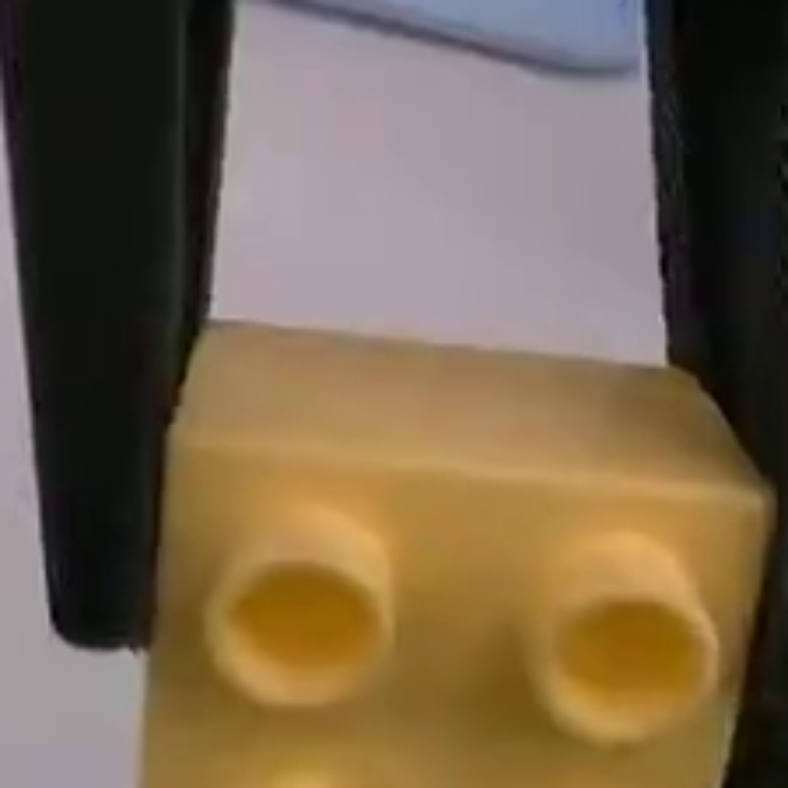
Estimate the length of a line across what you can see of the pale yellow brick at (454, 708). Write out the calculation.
Physical size: about 3.1 cm
Edges: (147, 680), (730, 734)
Size in the image = sqrt((730 - 147)^2 + (734 - 680)^2) = 585 px
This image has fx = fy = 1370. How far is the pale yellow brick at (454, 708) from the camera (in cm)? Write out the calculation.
Distance from the camera = focal length * physical size / size in the image = 1370 * 3.1 / 585 = 7.3 cm
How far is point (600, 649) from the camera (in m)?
0.070
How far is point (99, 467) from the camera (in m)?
0.070
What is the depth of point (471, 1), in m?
0.564
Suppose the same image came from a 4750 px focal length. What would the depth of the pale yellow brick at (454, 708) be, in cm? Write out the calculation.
Distance from the camera = focal length * physical size / size in the image = 4750 * 3.1 / 585 = 25.2 cm
